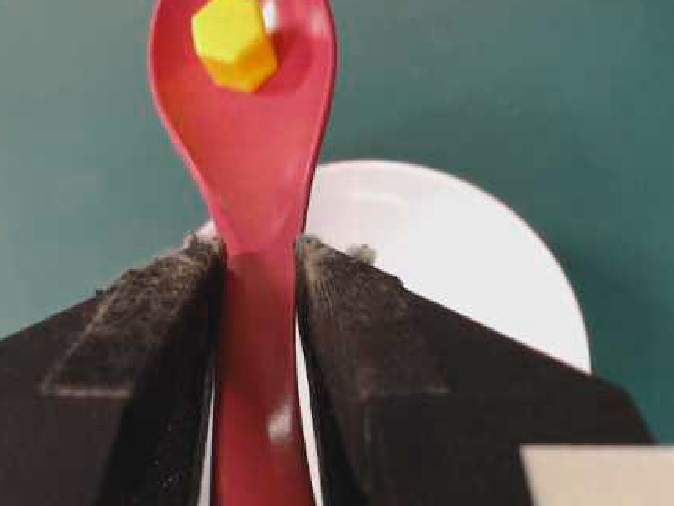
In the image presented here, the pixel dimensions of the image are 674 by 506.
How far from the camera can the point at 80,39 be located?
0.496 m

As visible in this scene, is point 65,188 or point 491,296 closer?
point 491,296

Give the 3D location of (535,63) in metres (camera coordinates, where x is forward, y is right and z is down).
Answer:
(0.442, 0.085, -0.081)

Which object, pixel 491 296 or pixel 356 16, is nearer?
pixel 491 296

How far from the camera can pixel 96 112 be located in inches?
18.72

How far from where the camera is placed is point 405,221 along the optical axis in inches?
14.96

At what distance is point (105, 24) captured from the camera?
0.496 m

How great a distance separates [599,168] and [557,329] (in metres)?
0.103

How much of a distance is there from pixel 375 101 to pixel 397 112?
12mm

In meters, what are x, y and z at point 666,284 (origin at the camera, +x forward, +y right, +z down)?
(0.390, 0.123, 0.012)

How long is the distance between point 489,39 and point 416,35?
3.3cm

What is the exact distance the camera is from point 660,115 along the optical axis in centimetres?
42.0

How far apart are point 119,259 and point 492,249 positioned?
169mm

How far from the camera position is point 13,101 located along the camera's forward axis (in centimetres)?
48.7

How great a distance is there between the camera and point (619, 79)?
43.1 cm

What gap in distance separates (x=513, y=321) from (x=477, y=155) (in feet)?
0.299

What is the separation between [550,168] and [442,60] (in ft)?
0.236

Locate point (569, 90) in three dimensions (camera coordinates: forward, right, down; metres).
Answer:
(0.433, 0.098, -0.069)

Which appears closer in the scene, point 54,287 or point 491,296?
point 491,296

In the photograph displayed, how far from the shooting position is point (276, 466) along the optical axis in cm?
14.5

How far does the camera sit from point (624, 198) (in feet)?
1.339
